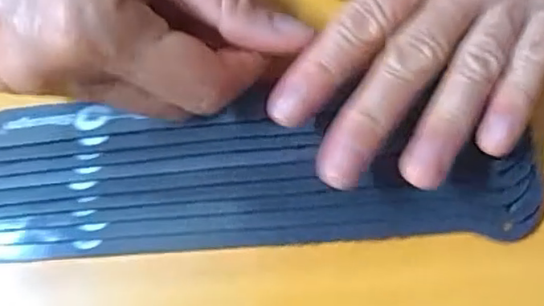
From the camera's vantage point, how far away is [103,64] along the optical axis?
0.611 ft

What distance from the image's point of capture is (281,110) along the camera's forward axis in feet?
0.66

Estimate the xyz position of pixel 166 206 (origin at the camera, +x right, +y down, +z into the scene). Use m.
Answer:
(-0.036, 0.019, 0.226)

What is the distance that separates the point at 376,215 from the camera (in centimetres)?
21.0

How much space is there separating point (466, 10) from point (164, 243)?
135 millimetres

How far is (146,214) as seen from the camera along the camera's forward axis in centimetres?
22.7

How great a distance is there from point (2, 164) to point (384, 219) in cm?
14.0

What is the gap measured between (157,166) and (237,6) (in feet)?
0.21

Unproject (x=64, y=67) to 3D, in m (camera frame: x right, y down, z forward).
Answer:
(-0.059, -0.025, 0.187)

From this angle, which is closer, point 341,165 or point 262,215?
point 341,165

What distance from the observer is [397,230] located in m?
0.21

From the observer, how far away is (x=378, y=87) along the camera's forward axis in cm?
19.8

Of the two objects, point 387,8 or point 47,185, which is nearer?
point 387,8

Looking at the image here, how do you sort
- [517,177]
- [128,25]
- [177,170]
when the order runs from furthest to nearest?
[177,170] → [517,177] → [128,25]

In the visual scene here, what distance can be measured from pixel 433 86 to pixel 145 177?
4.23 inches

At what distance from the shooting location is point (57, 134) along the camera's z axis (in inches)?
9.34

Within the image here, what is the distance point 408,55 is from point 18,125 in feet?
0.48

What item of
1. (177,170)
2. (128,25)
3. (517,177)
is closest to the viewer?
(128,25)

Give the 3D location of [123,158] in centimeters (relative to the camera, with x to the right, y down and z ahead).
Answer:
(-5.2, 0.2, 22.9)

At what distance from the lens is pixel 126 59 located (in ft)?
0.61

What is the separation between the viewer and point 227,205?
8.79 inches

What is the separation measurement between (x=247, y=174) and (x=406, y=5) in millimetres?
83
